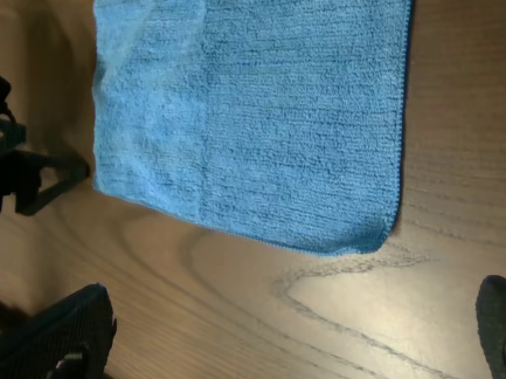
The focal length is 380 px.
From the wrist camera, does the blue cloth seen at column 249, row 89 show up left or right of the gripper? left
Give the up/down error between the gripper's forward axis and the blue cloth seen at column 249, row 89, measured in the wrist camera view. 1.3cm up
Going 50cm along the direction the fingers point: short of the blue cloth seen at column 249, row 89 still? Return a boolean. false
